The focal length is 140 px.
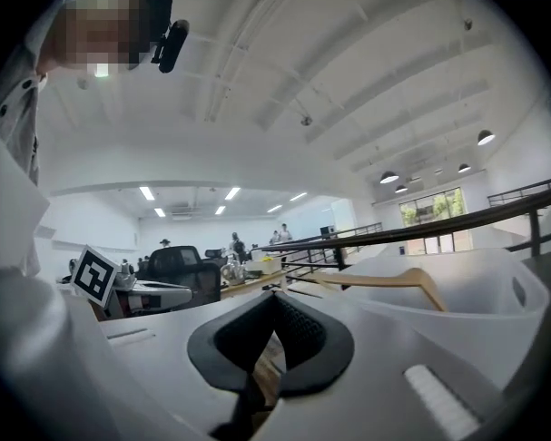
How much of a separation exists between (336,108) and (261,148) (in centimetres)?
198.4

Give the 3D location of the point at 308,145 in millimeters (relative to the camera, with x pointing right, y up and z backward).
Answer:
(955, 2196, -3683)

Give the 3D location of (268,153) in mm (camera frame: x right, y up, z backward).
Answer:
(-160, 1473, -2855)

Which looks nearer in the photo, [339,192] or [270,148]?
[270,148]

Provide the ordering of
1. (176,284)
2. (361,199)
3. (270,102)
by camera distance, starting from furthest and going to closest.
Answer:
(361,199) > (270,102) > (176,284)

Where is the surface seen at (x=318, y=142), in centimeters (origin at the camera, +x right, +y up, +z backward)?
(125.3, 228.7, -364.1)

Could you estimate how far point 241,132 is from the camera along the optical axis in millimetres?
2535

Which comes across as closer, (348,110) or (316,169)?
(348,110)

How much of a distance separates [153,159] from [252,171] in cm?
170.3

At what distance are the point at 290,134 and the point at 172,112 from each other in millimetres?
2677

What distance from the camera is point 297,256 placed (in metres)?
3.297

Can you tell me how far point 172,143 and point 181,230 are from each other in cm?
404.2

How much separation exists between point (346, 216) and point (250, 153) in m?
4.078

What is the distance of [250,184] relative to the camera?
2467 mm

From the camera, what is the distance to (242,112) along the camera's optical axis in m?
2.303

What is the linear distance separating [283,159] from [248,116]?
122.9cm

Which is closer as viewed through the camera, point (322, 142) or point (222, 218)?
point (322, 142)

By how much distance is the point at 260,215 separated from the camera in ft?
19.691

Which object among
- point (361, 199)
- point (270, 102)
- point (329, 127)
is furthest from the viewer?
point (361, 199)

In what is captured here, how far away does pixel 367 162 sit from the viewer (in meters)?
4.488

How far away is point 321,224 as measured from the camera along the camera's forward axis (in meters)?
5.178

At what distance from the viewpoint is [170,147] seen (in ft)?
5.688

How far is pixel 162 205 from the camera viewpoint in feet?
14.681
